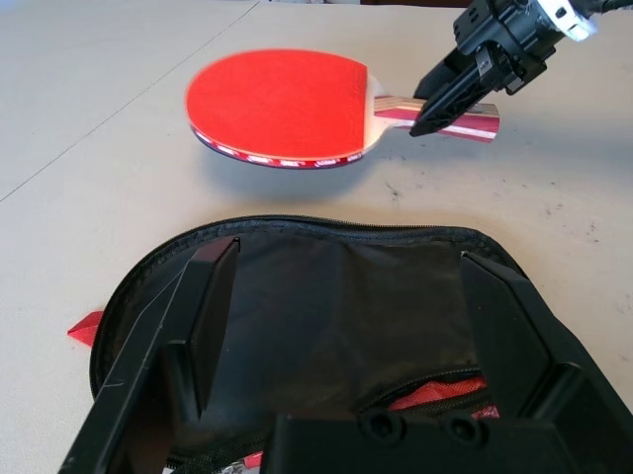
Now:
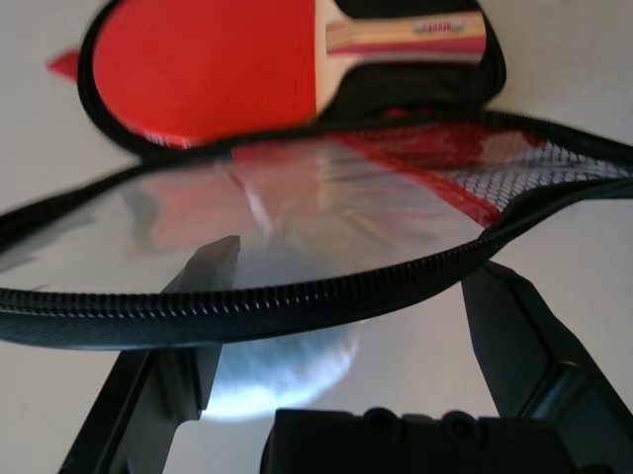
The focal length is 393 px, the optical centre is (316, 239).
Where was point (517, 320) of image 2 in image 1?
on the gripper
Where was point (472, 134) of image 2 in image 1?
hidden
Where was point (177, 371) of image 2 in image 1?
on the gripper
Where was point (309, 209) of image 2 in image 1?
out of view
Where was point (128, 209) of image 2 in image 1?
out of view
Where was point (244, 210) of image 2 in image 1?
out of view
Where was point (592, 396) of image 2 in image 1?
on the gripper
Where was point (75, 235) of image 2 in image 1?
out of view
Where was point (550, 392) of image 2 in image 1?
on the gripper
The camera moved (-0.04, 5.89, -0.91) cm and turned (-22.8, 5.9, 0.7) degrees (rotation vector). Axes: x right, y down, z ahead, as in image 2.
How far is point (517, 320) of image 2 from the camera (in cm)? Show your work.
Match in image 1: it moves with the camera, so can't triangulate
Depth ≈ 8.9 cm
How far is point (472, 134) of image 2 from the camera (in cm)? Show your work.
Match in image 1: hidden, so can't triangulate
Depth ≈ 22.7 cm
